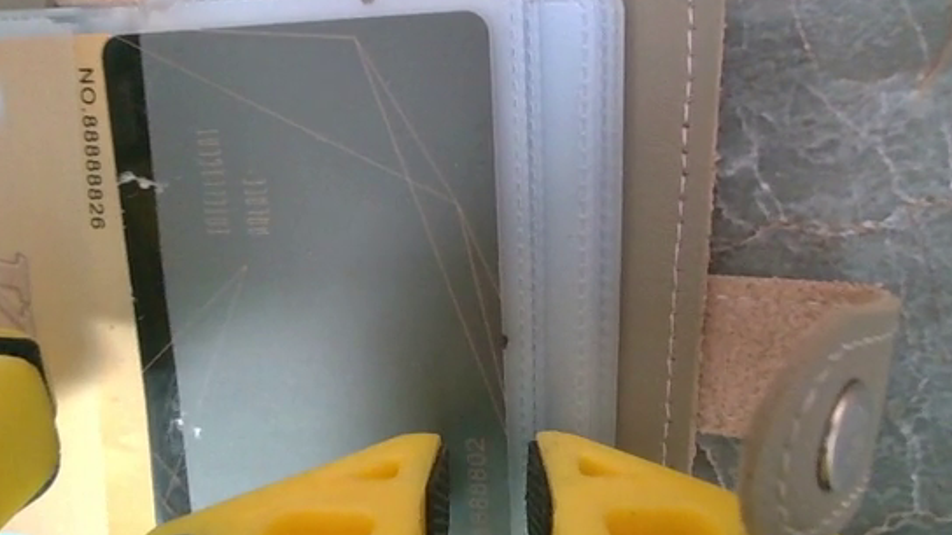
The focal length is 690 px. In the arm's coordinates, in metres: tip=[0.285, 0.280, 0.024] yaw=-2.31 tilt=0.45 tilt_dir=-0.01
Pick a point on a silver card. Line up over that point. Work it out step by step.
Silver card: pixel (322, 282)
Where the gripper would land: (489, 463)
Offset right in the image ~ -0.022 m
Offset up in the image ~ 0.024 m
Image right, in the arm's axes = (cos(yaw), sin(yaw)) = (cos(-2.31), sin(-2.31)) = (-0.674, -0.739)
Image up, in the arm's axes = (-sin(yaw), cos(yaw)) = (0.739, -0.674)
Move = offset right * image right + offset up * image up = -0.022 * (-0.674, -0.739) + 0.024 * (0.739, -0.674) = (0.033, 0.000) m
Target = tip + move = (0.285, 0.280) + (0.033, 0.000) = (0.318, 0.280) m
Distance to move = sqrt(0.033**2 + 0.000**2) = 0.033 m
Lined up before moving (within 0.02 m)? 0.033 >= 0.02, so no
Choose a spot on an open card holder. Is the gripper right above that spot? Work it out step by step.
Open card holder: pixel (664, 142)
Where the gripper would land: (489, 463)
Offset right in the image ~ 0.021 m
Offset up in the image ~ 0.044 m
Image right, in the arm's axes = (cos(yaw), sin(yaw)) = (cos(-2.31), sin(-2.31)) = (-0.674, -0.739)
Image up, in the arm's axes = (-sin(yaw), cos(yaw)) = (0.739, -0.674)
Move = offset right * image right + offset up * image up = 0.021 * (-0.674, -0.739) + 0.044 * (0.739, -0.674) = (0.018, -0.045) m
Target = tip + move = (0.285, 0.280) + (0.018, -0.045) = (0.303, 0.235) m
Distance to move = sqrt(0.018**2 + (-0.045)**2) = 0.048 m
Lined up (within 0.02 m)? 0.048 >= 0.02, so no
